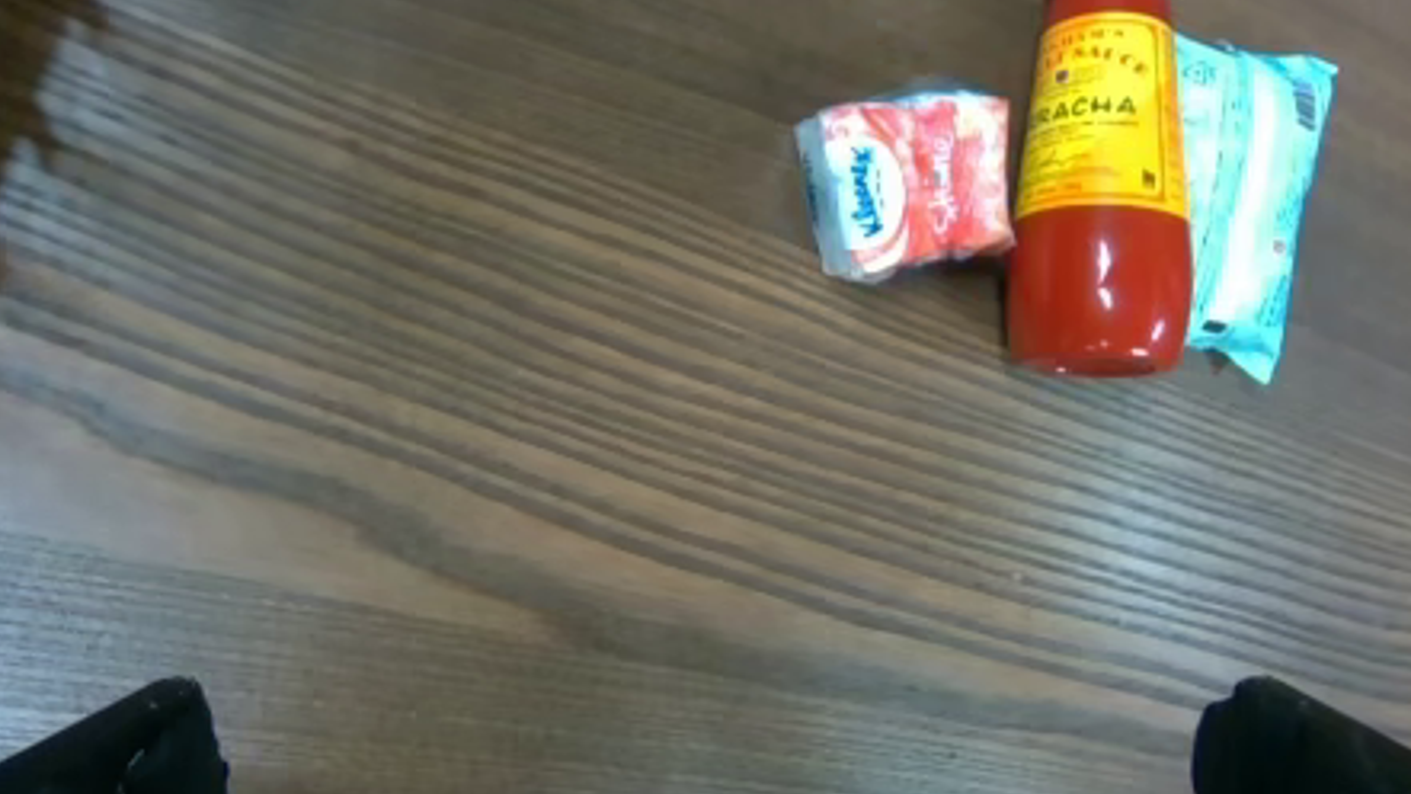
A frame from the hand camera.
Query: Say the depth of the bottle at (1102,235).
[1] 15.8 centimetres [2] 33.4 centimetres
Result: [2] 33.4 centimetres
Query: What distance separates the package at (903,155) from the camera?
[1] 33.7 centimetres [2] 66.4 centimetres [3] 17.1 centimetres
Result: [1] 33.7 centimetres
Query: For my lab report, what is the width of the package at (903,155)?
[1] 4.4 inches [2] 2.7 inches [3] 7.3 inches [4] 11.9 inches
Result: [2] 2.7 inches
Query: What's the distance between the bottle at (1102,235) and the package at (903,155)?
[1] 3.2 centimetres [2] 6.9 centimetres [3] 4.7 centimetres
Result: [2] 6.9 centimetres
